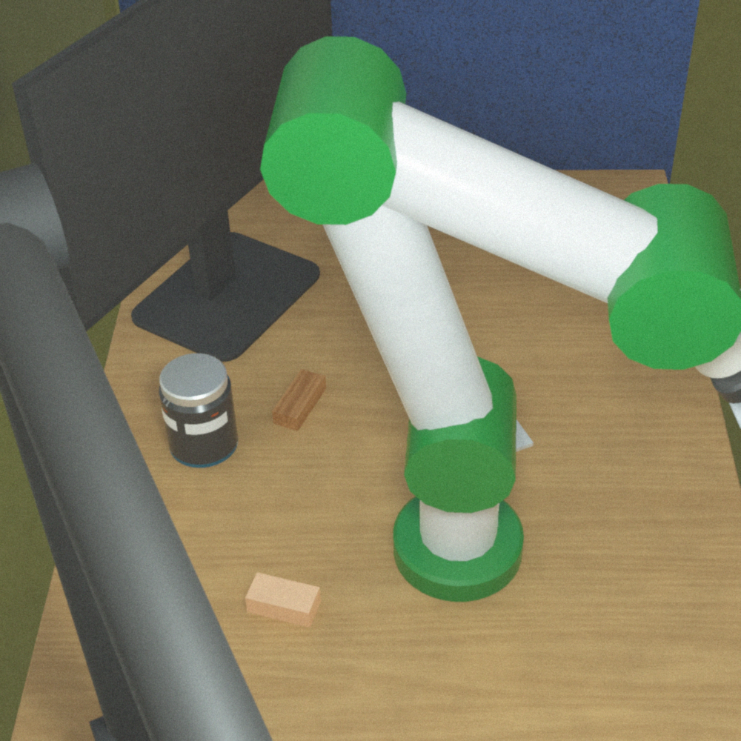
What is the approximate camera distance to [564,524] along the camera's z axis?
142.6 centimetres

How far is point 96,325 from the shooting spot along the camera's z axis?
120.43 inches

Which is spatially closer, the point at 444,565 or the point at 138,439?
the point at 444,565

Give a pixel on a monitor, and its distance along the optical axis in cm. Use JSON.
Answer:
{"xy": [170, 162], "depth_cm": 149.9}

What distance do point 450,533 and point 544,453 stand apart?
23.0 cm

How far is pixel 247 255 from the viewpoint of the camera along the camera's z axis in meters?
1.766

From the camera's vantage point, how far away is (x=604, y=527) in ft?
4.667

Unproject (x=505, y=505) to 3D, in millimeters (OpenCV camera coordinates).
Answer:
(145, 145, 1402)

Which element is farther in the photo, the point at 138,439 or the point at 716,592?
the point at 138,439

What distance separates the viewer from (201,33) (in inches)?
57.50

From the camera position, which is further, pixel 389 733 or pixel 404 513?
pixel 404 513

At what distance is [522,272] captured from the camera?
1.743 meters

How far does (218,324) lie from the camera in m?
1.665

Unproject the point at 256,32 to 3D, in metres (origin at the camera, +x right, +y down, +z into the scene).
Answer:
(-0.135, -0.402, 1.552)

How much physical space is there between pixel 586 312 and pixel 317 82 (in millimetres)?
762

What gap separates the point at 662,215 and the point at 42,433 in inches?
21.68

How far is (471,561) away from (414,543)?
0.207 feet

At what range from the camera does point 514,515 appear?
4.567 ft
